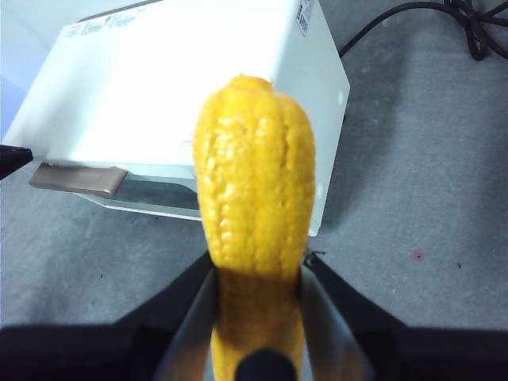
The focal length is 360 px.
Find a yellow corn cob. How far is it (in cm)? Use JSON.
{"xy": [252, 139], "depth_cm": 9.6}
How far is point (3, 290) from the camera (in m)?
0.651
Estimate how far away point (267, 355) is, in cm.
10.6
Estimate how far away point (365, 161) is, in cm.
44.3
